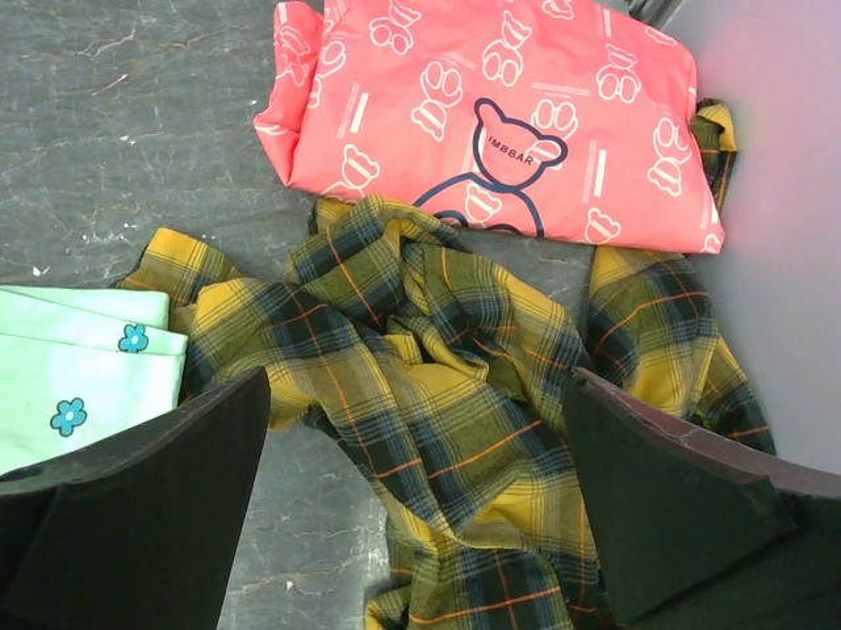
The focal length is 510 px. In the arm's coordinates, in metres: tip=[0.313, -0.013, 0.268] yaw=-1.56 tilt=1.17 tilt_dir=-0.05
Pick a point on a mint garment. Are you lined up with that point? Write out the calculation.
Mint garment: at (86, 374)
Where the gripper would land if lowered straight down: (377, 420)
Gap right in the picture: about -0.205 m
Gap up in the picture: about 0.034 m
Picture right, in the arm's axes = (cos(yaw), sin(yaw)) = (cos(-1.56), sin(-1.56)) = (0.011, -1.000)
Picture up, in the arm's axes = (-sin(yaw), cos(yaw)) = (1.000, 0.011)
Move = gap right * picture right + gap up * picture up = -0.205 * (0.011, -1.000) + 0.034 * (1.000, 0.011) = (0.032, 0.205) m
Goal = tip + move = (0.313, -0.013) + (0.032, 0.205) = (0.345, 0.192) m
Length of the move = sqrt(0.032^2 + 0.205^2) = 0.207 m
Lined up (within 0.02 m)? 0.207 >= 0.02, so no
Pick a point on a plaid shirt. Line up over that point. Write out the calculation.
Plaid shirt: at (398, 344)
Where the gripper would land if lowered straight down: (377, 420)
Gap right in the picture: about 0.017 m
Gap up in the picture: about 0.057 m
Picture right, in the arm's axes = (cos(yaw), sin(yaw)) = (cos(-1.56), sin(-1.56)) = (0.011, -1.000)
Picture up, in the arm's axes = (-sin(yaw), cos(yaw)) = (1.000, 0.011)
Move = gap right * picture right + gap up * picture up = 0.017 * (0.011, -1.000) + 0.057 * (1.000, 0.011) = (0.057, -0.016) m
Goal = tip + move = (0.313, -0.013) + (0.057, -0.016) = (0.370, -0.029) m
Length of the move = sqrt(0.057^2 + (-0.016)^2) = 0.059 m
Lined up before the move (within 0.02 m)? 0.059 >= 0.02, so no
